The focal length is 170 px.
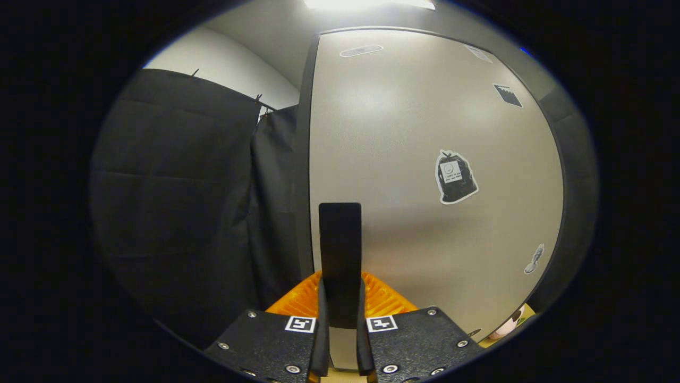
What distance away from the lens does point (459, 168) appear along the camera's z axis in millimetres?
133

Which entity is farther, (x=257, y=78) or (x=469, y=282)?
(x=257, y=78)

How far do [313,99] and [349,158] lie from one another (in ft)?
0.332

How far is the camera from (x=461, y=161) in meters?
0.132

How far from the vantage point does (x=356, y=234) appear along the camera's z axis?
4.57 inches

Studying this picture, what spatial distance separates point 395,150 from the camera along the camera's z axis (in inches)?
5.87

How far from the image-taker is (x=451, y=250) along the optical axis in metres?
0.133

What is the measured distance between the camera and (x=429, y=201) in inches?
5.54

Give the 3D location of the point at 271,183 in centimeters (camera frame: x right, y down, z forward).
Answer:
(-28.1, -5.4, 64.3)

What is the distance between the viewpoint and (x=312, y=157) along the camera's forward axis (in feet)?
0.558

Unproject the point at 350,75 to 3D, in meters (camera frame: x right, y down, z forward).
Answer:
(0.012, -0.171, 0.164)

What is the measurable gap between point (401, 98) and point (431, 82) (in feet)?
0.178

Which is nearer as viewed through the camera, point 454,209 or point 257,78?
point 454,209

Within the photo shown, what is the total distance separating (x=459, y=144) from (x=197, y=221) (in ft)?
2.559

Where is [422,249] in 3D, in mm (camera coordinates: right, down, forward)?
(77, 58, 141)

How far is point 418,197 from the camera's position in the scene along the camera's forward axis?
0.143m

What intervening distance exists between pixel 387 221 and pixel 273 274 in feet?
2.279

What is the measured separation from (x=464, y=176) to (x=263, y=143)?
0.774 m

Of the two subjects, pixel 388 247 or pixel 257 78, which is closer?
pixel 388 247

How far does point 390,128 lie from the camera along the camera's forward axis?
151 millimetres

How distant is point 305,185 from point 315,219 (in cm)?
4.0
